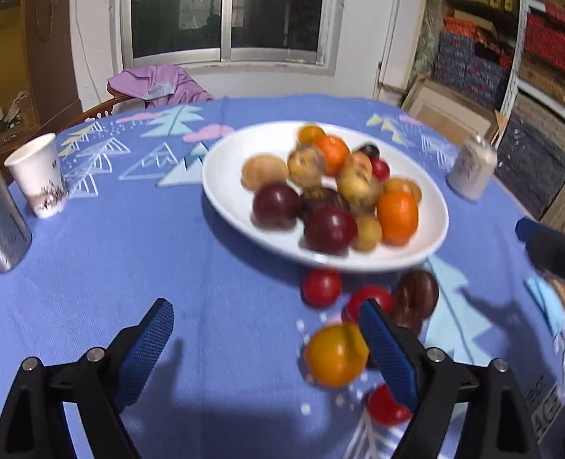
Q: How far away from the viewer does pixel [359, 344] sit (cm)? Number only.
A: 12.8
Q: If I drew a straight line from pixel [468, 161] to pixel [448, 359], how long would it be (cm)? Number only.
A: 34.6
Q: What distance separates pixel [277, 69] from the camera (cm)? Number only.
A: 118.3
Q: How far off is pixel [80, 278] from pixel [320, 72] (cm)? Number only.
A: 145.5
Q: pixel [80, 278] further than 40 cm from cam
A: No.
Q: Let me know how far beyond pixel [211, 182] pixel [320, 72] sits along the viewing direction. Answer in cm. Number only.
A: 100.8
